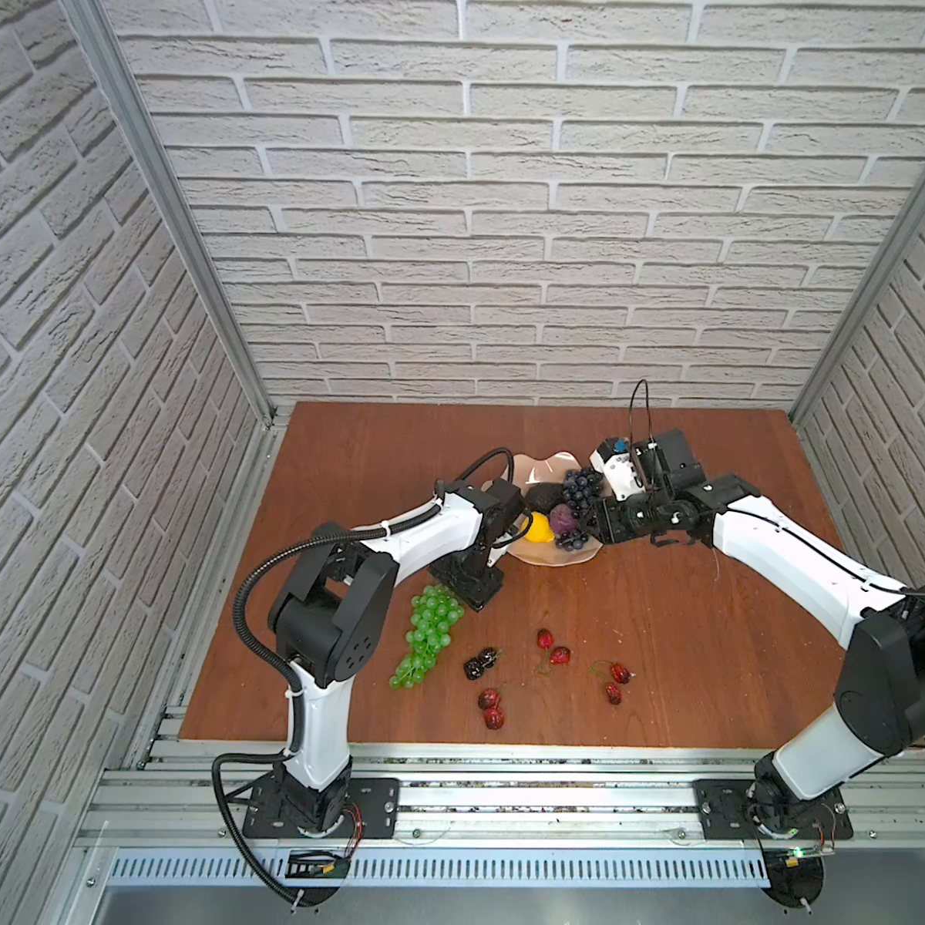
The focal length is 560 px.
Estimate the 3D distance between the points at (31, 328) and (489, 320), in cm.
70.4
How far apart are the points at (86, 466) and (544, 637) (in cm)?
68.8
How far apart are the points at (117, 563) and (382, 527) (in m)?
0.49
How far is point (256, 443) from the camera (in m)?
1.23
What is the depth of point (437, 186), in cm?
90.7
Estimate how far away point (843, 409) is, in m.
1.14
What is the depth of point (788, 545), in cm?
55.0
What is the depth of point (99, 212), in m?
0.75
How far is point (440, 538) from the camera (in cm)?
63.3
